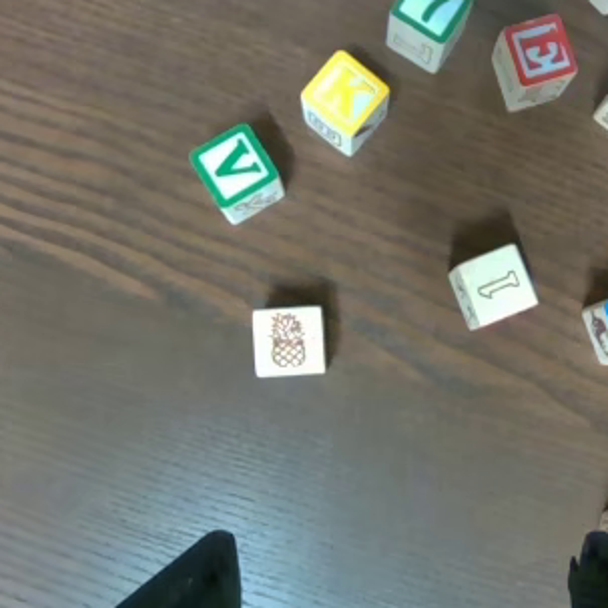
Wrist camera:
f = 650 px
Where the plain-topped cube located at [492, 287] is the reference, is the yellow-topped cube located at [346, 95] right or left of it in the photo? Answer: left
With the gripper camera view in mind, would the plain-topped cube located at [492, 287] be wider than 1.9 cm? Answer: yes
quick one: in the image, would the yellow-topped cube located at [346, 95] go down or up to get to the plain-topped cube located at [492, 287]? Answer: down
